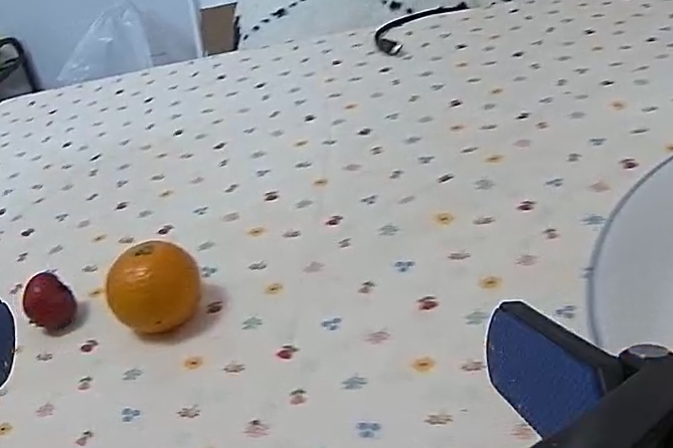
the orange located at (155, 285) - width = 39 millimetres
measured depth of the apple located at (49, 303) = 316 millimetres
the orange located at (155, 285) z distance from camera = 293 millimetres
